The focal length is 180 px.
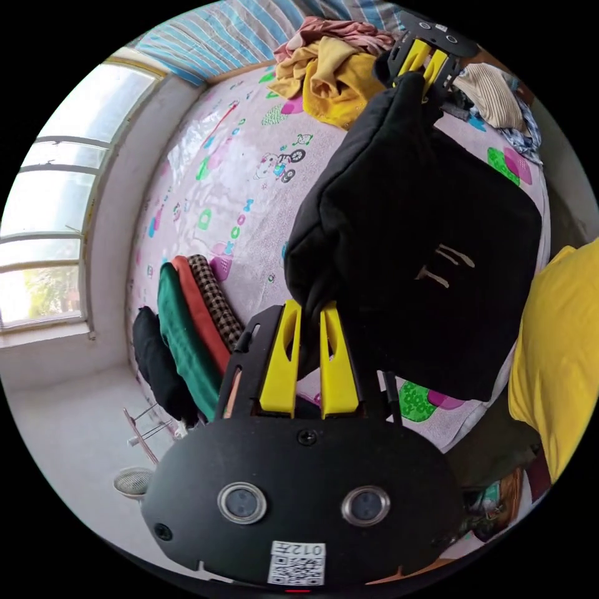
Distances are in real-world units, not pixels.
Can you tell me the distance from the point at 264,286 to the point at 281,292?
0.058m

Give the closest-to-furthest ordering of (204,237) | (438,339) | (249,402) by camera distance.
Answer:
(249,402)
(438,339)
(204,237)

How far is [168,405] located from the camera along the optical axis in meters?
0.561

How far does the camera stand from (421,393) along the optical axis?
1.063 ft

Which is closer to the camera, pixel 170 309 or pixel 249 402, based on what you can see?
pixel 249 402

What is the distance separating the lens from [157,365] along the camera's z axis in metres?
0.588

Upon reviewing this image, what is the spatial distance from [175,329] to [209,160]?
736 mm

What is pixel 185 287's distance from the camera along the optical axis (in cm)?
43.6

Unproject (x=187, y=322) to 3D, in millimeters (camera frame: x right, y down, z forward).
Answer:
(-293, 46, 393)

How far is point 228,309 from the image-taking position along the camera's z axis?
0.500m

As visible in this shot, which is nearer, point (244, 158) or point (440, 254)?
point (440, 254)

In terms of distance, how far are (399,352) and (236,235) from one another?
55.4cm

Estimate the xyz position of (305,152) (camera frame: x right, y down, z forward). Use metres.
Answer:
(0.011, -0.436, 0.389)

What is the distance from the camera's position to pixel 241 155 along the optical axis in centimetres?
48.4

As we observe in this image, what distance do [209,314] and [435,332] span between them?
565 mm

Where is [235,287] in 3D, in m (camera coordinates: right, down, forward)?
(-0.207, -0.055, 0.525)

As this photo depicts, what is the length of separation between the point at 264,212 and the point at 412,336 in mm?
492

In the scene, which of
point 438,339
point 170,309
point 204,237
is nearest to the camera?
point 438,339

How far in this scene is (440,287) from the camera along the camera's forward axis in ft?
0.952

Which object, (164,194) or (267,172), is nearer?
(267,172)

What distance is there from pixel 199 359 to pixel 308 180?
0.535m

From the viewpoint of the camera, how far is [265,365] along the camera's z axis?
0.248ft

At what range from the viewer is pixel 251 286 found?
498 mm
